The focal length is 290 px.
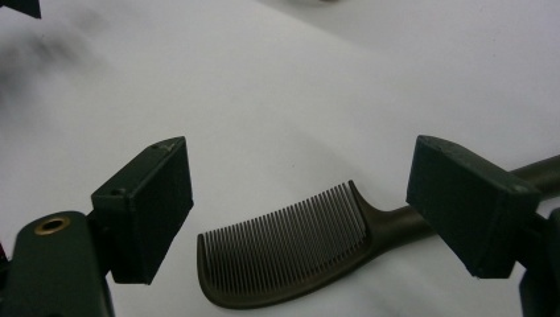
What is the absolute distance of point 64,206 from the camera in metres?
0.225

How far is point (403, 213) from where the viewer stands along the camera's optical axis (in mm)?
154

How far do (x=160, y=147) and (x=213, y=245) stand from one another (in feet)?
0.349

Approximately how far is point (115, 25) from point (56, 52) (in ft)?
0.259

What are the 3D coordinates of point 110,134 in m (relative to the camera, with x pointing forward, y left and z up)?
(0.252, 0.149, 0.021)

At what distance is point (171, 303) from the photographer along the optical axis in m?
0.170

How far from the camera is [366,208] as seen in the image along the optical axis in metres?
0.164

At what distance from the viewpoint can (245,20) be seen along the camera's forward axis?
283mm

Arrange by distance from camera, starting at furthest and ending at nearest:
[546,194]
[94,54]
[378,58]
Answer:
1. [94,54]
2. [378,58]
3. [546,194]

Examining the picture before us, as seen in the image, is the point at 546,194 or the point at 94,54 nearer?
the point at 546,194

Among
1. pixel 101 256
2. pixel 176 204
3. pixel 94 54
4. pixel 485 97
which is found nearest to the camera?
pixel 101 256

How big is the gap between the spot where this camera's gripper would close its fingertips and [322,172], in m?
0.077

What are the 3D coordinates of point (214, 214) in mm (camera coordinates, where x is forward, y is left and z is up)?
(191, 43, -38)

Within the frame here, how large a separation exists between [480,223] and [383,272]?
0.297ft

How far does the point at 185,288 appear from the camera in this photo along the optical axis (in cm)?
17.2

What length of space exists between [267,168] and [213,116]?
7.0 centimetres

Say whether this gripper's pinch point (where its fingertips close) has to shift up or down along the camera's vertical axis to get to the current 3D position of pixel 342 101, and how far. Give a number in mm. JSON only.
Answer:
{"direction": "up", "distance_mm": 48}

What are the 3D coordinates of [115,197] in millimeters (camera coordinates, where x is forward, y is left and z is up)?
(65, 38, -9)

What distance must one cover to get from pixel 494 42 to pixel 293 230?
19.5 cm

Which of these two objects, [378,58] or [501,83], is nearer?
[501,83]

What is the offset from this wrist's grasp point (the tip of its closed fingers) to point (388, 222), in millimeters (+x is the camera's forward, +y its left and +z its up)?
(41, -50, -28)

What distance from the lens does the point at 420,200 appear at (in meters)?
0.096

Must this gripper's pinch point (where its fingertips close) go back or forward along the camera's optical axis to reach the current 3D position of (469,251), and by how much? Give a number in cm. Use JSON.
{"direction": "back", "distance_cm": 3.7}

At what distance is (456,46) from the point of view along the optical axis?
0.210 m

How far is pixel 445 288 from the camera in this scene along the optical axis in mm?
141

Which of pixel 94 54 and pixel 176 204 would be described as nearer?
pixel 176 204

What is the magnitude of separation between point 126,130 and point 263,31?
0.502ft
